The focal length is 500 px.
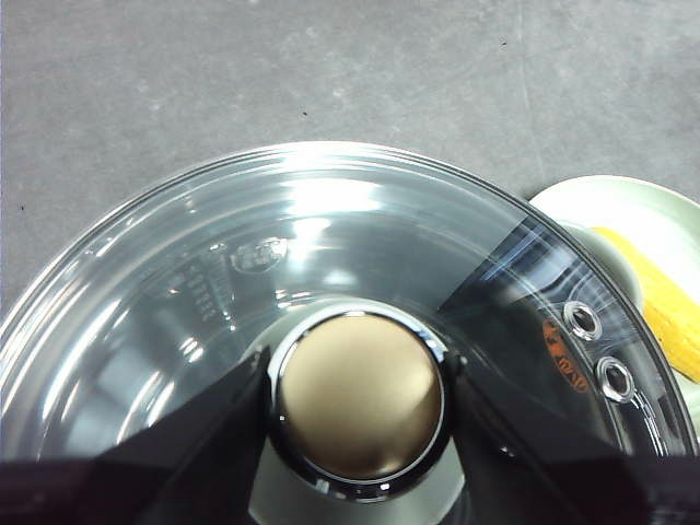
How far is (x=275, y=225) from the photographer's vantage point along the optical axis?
7.71 inches

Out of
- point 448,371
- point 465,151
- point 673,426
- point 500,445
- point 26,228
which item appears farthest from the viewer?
point 465,151

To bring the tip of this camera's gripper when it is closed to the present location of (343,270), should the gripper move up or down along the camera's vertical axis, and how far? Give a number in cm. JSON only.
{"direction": "up", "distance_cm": 2.4}

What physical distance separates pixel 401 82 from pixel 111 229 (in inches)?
13.78

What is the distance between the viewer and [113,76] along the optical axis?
0.431 meters

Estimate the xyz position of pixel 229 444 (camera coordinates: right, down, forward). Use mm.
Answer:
(-26, 37, 102)

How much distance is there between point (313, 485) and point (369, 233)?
0.358 feet

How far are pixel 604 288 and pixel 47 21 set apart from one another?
52.3 cm

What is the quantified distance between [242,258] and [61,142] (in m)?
0.285

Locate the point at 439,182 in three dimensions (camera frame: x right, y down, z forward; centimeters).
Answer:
(3.2, -3.2, 19.9)

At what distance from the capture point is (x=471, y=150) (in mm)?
428

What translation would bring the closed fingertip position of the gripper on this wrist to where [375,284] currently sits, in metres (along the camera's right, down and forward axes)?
(0.007, -0.018, 0.073)

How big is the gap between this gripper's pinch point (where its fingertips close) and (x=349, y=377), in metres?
0.016

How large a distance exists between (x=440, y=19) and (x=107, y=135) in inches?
13.47

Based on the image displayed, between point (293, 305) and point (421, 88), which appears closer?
point (293, 305)

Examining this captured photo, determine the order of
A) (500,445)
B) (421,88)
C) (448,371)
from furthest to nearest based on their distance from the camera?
(421,88) > (448,371) > (500,445)

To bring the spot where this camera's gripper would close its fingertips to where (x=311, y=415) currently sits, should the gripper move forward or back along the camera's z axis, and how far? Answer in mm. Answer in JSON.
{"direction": "back", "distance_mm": 19}

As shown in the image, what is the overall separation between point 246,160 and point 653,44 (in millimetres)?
524

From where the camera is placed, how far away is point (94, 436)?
17.3 centimetres

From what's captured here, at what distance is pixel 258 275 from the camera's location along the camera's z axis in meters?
0.200

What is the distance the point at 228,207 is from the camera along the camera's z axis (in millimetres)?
190

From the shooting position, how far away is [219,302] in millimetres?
198

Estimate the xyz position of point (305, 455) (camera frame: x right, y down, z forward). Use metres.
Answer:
(-0.012, 0.043, 0.112)

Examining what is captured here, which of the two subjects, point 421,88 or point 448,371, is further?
point 421,88

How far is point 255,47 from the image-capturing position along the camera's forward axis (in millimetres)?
467

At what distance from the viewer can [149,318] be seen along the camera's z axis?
185mm

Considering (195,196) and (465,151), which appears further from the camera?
(465,151)
